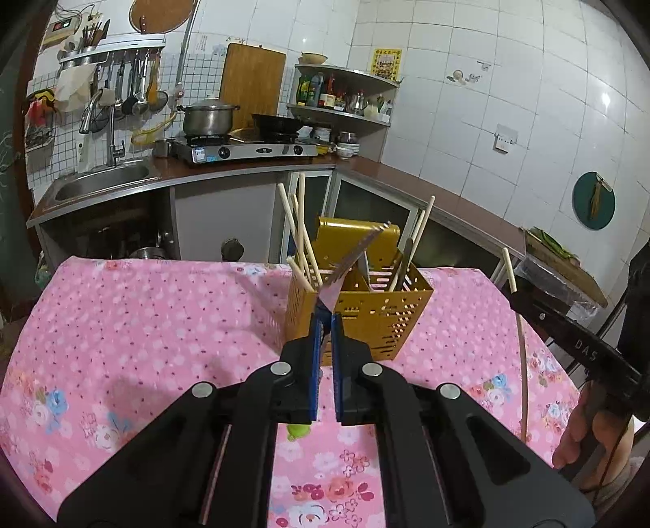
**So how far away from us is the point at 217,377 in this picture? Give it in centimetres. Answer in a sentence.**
Looking through the camera, the point at 217,377 is about 25.3 cm away.

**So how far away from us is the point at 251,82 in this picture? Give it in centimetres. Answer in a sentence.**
Looking through the camera, the point at 251,82 is about 123.1 cm away.

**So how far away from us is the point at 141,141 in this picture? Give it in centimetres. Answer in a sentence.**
Looking through the camera, the point at 141,141 is about 93.7 cm away.

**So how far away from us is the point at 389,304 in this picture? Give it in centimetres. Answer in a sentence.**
Looking through the camera, the point at 389,304 is about 26.2 cm away.

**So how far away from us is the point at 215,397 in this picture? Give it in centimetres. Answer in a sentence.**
Looking through the camera, the point at 215,397 is about 6.0 cm away.

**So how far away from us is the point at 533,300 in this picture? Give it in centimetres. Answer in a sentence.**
Looking through the camera, the point at 533,300 is about 15.6 cm away.

